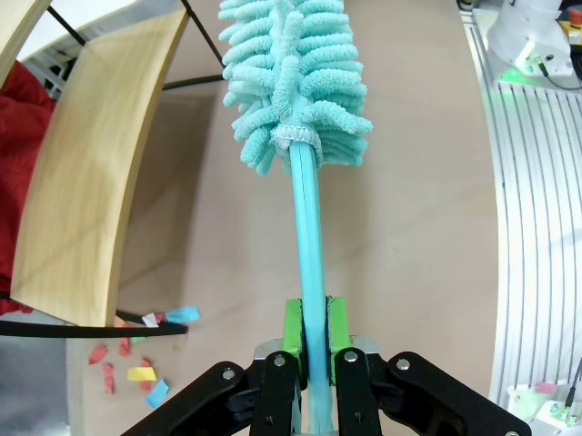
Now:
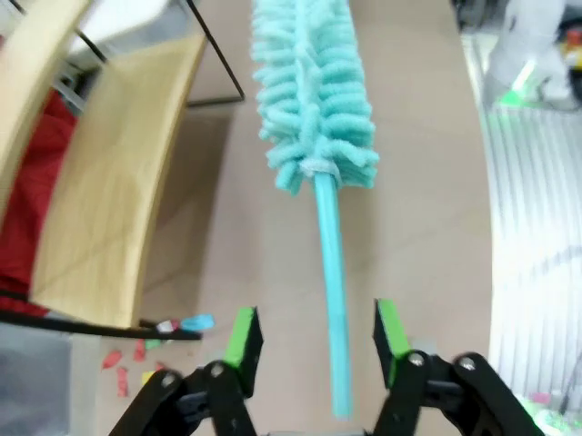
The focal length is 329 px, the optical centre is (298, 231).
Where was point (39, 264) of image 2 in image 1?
[18, 259]
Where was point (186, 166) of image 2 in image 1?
[170, 149]
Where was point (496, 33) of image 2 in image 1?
[497, 8]
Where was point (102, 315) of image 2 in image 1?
[78, 312]
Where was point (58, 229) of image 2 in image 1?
[35, 221]
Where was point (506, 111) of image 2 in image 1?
[509, 88]
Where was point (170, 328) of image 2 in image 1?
[154, 321]
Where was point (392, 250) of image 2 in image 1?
[389, 234]
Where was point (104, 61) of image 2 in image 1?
[83, 44]
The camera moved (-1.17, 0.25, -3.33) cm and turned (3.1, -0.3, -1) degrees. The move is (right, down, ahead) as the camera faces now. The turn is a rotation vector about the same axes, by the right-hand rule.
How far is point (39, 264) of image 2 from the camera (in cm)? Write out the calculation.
In image 1: (18, 259)
Lens distortion: too large to triangulate
Estimated depth: about 34.7 cm
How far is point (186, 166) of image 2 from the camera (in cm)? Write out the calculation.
In image 1: (170, 149)
Lens distortion: too large to triangulate
Estimated depth: about 53.2 cm
